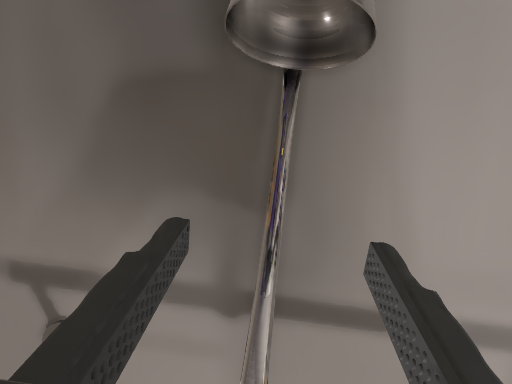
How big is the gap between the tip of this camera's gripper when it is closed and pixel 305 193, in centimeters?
13.6

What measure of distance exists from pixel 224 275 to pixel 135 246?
8.0 centimetres

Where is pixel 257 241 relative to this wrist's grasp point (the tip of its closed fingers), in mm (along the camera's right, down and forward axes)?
(-8, 16, 138)

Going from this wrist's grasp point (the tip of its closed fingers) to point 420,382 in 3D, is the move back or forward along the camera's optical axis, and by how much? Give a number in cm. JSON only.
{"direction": "back", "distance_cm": 6.7}

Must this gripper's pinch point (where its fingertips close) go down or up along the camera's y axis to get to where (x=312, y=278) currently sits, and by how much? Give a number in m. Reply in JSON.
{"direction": "down", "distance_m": 0.048}

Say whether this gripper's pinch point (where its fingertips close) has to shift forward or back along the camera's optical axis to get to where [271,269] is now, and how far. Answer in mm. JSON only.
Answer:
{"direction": "forward", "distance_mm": 79}

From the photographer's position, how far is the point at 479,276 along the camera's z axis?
11.72 inches

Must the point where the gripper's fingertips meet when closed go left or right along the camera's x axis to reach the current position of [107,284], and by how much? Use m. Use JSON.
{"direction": "left", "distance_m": 0.054}

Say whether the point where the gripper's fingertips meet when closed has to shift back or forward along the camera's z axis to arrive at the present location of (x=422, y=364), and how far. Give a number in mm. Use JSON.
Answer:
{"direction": "back", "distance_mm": 67}

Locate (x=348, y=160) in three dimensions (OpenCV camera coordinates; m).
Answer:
(0.074, -0.025, 0.291)

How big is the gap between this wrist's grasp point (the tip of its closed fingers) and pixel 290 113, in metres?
0.114

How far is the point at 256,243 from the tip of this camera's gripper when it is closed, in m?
0.140

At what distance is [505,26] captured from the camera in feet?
0.892

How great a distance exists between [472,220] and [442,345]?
232 mm

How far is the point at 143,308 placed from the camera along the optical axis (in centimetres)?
11.0

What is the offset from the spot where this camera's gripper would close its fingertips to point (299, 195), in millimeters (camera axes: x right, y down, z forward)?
(26, -22, 131)

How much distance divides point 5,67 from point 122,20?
106mm

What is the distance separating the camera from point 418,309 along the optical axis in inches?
4.46

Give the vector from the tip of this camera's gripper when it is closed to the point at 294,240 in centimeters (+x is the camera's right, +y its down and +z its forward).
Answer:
(2.2, 1.5, 13.6)

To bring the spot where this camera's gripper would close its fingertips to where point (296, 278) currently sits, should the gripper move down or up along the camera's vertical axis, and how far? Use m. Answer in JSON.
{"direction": "down", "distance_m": 0.048}
